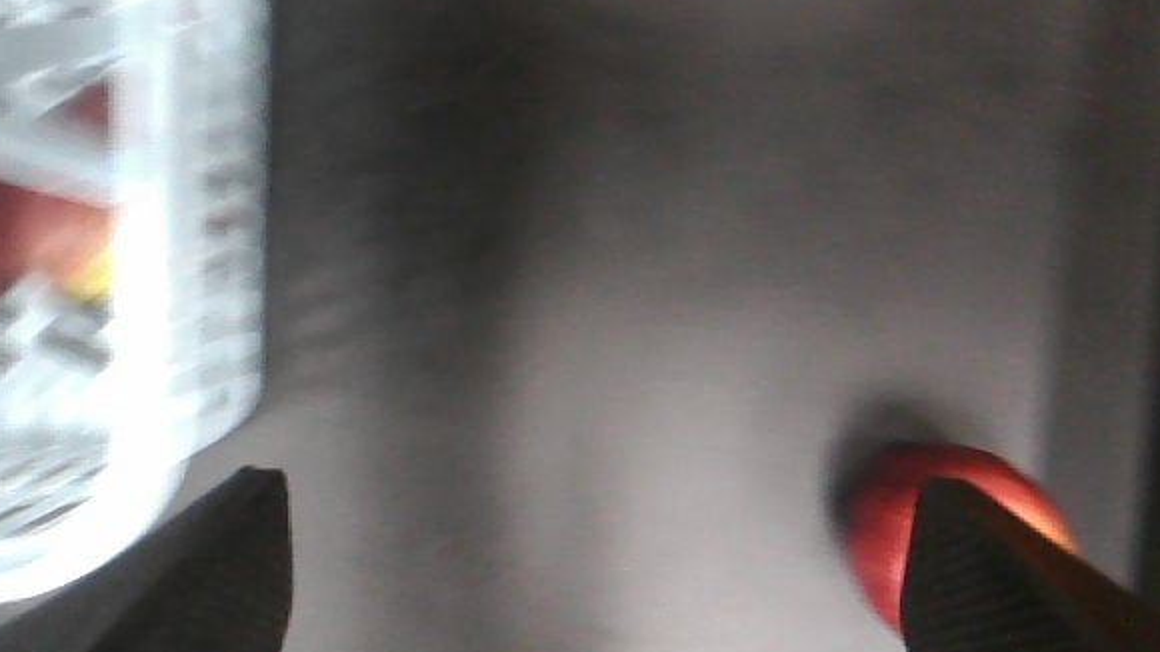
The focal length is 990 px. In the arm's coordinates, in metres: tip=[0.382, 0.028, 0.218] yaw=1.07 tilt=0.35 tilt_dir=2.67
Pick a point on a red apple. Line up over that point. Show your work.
Red apple: at (881, 509)
Where the gripper would land: (599, 350)
Error right in the image: about 0.110 m
Error up in the image: about -0.056 m
Image right, in the arm's axes = (cos(yaw), sin(yaw)) = (cos(1.07), sin(1.07)) = (0.480, 0.877)
Image up, in the arm's axes = (-sin(yaw), cos(yaw)) = (-0.877, 0.480)
Move = error right * image right + error up * image up = 0.110 * (0.480, 0.877) + (-0.056) * (-0.877, 0.480) = (0.102, 0.070) m
Goal = tip + move = (0.382, 0.028) + (0.102, 0.070) = (0.484, 0.098) m
Distance to move = sqrt(0.102^2 + 0.070^2) = 0.124 m
Lined up before moving (within 0.02 m)? 0.124 >= 0.02, so no
